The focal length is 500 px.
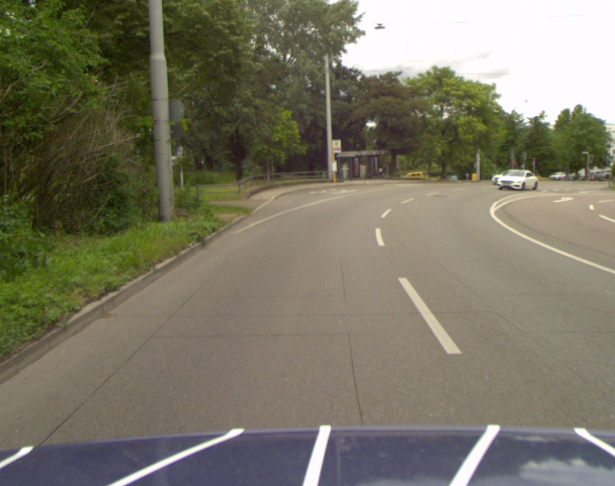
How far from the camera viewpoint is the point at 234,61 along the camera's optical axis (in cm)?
1543

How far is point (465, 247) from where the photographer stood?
10839 mm

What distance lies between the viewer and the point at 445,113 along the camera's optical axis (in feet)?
165

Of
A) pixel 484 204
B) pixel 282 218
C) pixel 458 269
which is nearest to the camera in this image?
pixel 458 269

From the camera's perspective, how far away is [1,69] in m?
7.23

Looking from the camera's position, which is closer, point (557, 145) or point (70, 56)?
point (70, 56)

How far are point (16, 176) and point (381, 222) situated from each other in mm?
10576

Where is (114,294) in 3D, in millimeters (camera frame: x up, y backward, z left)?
(-602, -6338, 2337)

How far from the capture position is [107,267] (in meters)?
7.51

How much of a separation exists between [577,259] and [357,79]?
52156 mm

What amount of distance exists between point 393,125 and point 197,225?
1389 inches

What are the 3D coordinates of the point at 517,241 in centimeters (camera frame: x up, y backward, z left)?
(5, -1160, -498)

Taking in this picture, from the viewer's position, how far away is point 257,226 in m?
15.1

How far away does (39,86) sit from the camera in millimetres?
8264

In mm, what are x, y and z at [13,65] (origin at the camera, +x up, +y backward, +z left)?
(2803, -7724, 4589)

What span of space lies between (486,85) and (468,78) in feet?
9.81

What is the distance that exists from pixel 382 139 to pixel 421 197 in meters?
24.3

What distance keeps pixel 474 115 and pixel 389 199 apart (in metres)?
27.6

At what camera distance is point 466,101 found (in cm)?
4648

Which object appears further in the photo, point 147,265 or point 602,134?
point 602,134

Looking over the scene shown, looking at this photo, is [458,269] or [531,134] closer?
[458,269]

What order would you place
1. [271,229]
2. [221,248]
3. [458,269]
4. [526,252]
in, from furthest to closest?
[271,229] → [221,248] → [526,252] → [458,269]

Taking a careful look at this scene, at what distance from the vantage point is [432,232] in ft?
44.0
